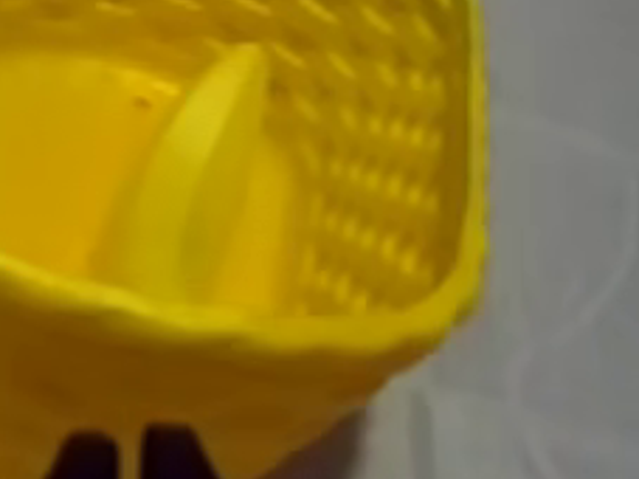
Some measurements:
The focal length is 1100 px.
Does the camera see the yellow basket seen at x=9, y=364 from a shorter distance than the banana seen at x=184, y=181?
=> yes
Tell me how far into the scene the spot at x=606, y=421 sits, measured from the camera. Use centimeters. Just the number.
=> 37.8
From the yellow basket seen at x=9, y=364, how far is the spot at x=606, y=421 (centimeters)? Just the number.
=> 23.5
